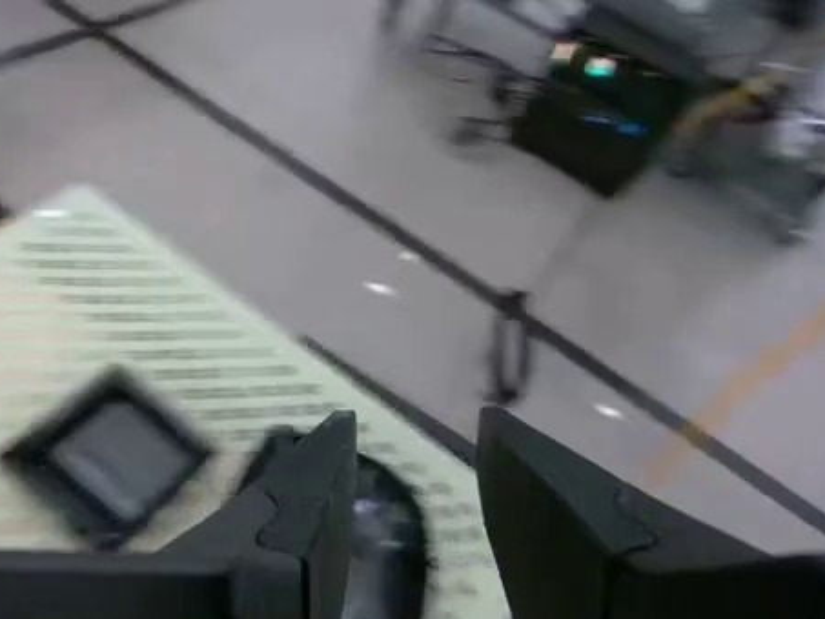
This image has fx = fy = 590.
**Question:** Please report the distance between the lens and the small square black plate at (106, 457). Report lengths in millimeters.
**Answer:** about 241 millimeters

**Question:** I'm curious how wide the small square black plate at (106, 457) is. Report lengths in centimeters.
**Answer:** about 6.0 centimeters

